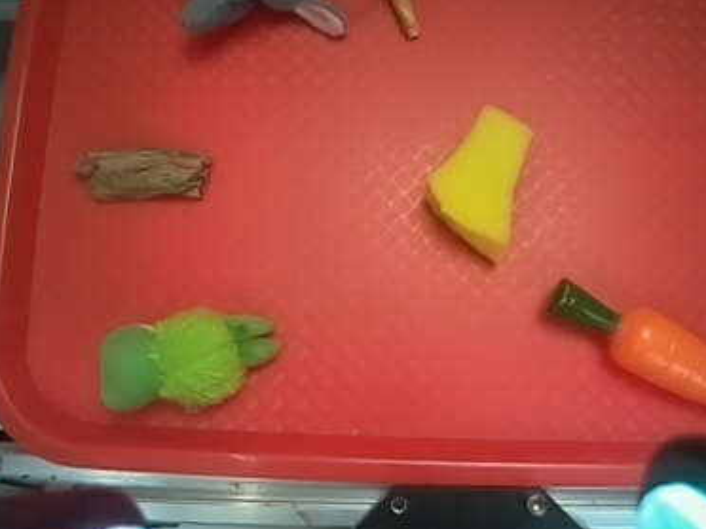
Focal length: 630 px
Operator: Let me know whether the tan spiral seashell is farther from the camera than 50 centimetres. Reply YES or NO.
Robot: no tan spiral seashell in this image
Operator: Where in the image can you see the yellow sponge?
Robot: [481, 181]
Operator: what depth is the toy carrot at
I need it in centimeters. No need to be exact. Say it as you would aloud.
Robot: twenty-six centimetres
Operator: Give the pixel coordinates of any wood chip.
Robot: [143, 173]
